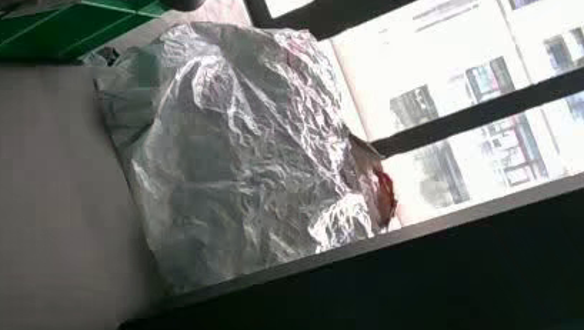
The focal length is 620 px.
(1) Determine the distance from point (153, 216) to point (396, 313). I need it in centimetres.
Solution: 16.5 centimetres
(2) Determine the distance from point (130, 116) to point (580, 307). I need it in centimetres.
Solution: 25.8 centimetres
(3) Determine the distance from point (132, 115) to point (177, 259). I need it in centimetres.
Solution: 9.0 centimetres
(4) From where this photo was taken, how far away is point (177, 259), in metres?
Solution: 0.365 metres
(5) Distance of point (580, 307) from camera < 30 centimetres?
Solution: Yes
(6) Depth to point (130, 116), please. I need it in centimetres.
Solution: 36.8 centimetres
